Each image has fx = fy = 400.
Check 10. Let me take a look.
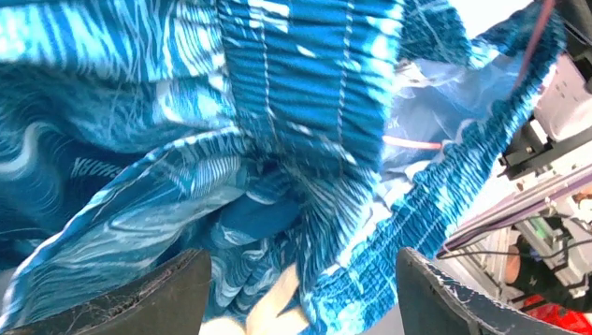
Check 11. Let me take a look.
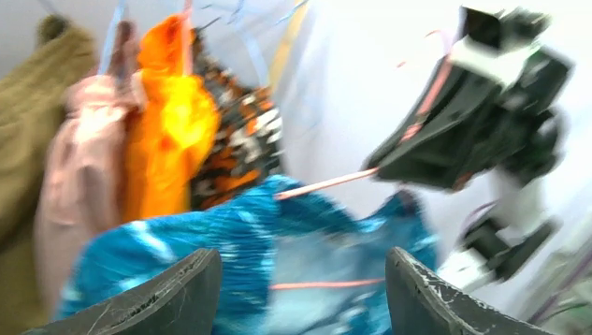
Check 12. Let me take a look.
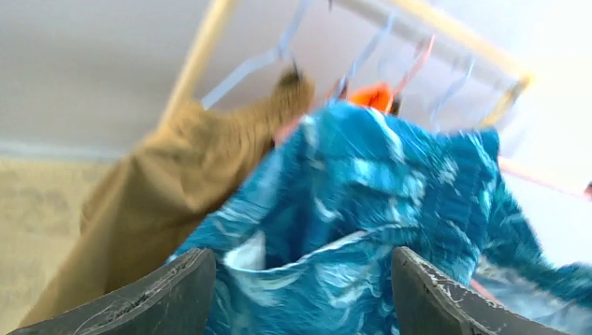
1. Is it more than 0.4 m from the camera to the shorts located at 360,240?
No
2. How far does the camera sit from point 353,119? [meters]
0.232 m
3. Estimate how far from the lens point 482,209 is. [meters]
0.234 m
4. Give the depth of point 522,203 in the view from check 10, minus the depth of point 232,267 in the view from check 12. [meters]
0.482 m
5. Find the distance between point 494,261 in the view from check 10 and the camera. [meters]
1.005 m
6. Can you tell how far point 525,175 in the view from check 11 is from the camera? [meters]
0.438 m
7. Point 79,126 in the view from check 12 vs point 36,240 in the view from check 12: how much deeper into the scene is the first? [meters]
0.132 m
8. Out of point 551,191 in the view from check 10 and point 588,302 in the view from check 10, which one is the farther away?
Point 588,302 in the view from check 10
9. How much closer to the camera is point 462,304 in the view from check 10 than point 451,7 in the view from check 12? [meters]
0.869 m
